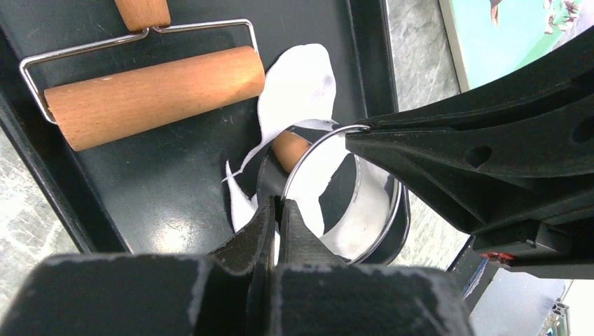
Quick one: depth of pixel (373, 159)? Roughly 0.161 metres.
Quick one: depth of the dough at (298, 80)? Roughly 0.222 metres.
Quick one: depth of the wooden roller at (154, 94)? Roughly 0.149 metres.
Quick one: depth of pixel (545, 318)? Roughly 0.709 metres.
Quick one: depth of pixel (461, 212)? Roughly 0.144 metres.
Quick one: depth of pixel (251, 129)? Roughly 0.213 metres.
